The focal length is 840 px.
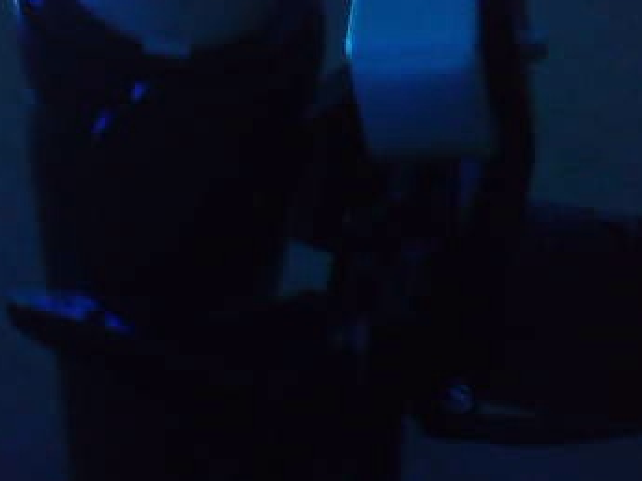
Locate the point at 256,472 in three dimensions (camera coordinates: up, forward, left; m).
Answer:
(-0.056, 0.198, 0.015)

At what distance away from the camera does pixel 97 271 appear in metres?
0.19

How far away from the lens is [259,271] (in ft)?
0.66

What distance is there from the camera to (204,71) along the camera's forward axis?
0.17 m

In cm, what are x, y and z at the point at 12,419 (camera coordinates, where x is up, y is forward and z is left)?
(-6.9, 32.1, 11.9)

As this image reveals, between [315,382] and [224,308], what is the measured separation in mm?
30

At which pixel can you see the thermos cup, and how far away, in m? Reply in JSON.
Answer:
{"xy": [174, 130], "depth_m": 0.169}

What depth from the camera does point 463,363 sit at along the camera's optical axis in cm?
19.2

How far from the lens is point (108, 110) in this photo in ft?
0.55

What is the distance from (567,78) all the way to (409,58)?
43.7 centimetres

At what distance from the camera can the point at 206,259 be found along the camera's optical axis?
0.19 meters

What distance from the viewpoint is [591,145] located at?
0.50 m

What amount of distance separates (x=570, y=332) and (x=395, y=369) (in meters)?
0.04

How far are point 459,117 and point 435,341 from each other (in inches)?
2.41

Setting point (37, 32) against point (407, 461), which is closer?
point (37, 32)

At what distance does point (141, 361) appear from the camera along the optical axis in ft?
0.65
